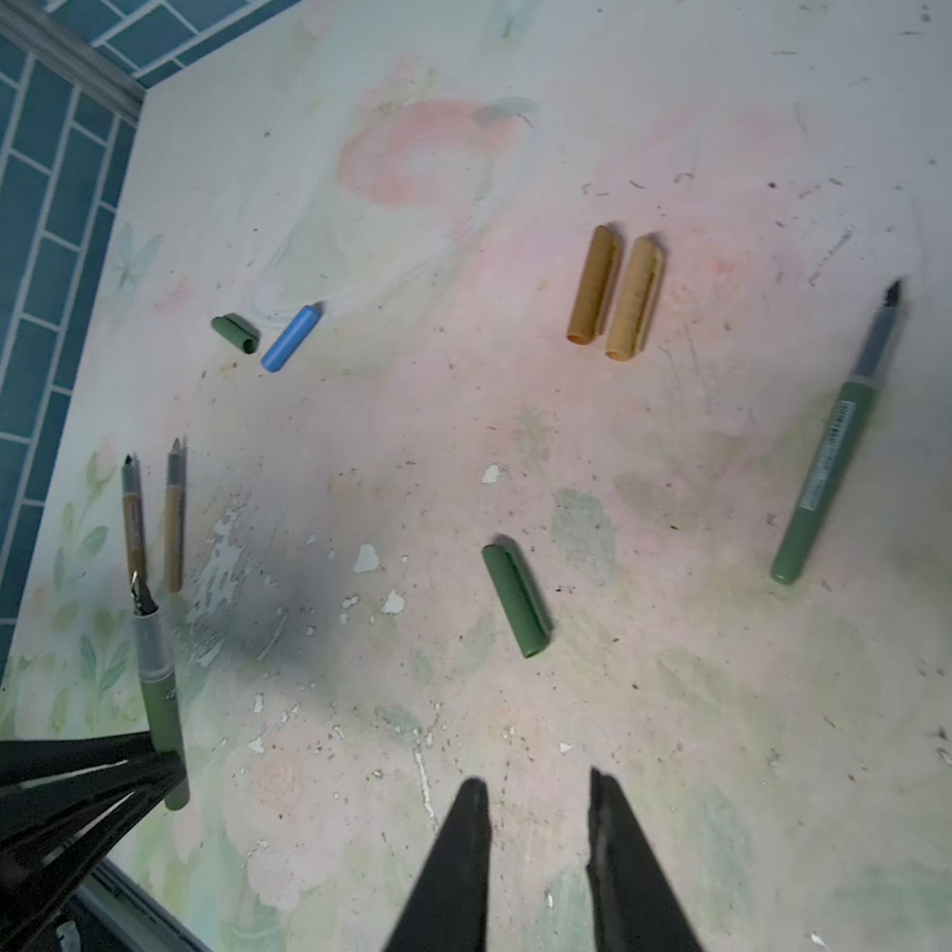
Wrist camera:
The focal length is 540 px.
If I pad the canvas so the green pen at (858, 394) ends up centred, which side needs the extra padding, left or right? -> right
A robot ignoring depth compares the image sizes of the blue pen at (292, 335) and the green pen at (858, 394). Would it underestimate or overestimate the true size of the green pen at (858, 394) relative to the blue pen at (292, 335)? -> overestimate
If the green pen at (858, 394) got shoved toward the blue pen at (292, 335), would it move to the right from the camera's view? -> no
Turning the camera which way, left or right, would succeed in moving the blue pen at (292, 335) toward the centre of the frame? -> left
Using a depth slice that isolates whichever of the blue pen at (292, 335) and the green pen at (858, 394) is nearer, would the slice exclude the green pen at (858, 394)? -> no
